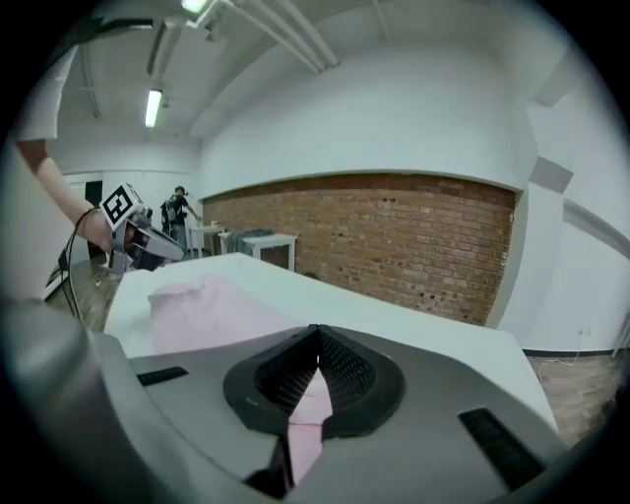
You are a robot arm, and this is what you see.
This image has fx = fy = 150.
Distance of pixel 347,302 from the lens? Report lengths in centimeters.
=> About 42.7 centimeters
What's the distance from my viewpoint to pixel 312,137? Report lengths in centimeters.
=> About 131.3 centimeters
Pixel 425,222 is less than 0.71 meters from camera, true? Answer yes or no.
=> No
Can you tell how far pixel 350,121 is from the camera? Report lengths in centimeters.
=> About 108.6 centimeters
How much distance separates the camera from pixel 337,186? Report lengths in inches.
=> About 55.7 inches
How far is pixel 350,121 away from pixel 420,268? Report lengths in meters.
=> About 1.476 meters
